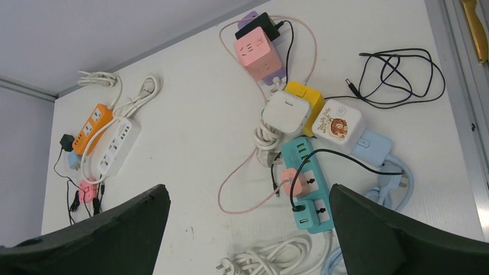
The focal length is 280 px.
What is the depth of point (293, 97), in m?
0.407
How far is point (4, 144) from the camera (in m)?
0.852
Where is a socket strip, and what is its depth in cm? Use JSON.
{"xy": [296, 148], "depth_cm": 46.9}
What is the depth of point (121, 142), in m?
0.692
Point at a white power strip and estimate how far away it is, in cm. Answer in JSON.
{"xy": [127, 133], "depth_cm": 69.0}
